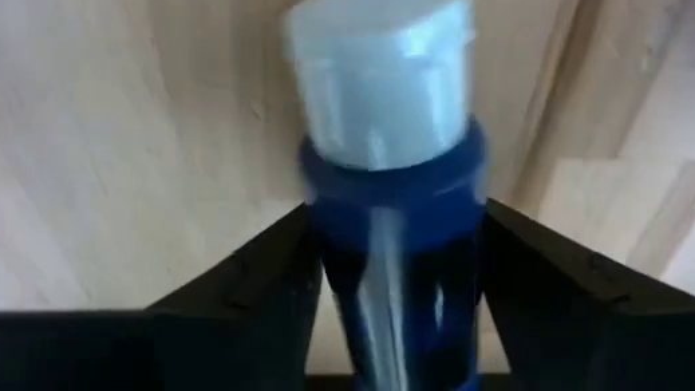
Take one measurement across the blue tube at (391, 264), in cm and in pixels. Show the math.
Actual span ≈ 2.9 cm
Edges: (328, 272), (476, 254)
Span in the image = √((476 − 328)² + (272 − 254)²) = 149 px
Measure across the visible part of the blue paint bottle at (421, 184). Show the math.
Actual span ≈ 3.2 cm
Edges: (307, 196), (484, 178)
Span in the image = √((484 − 307)² + (196 − 178)²) = 178 px
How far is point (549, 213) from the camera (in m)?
0.110
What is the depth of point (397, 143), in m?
0.073
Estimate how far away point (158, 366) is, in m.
0.036
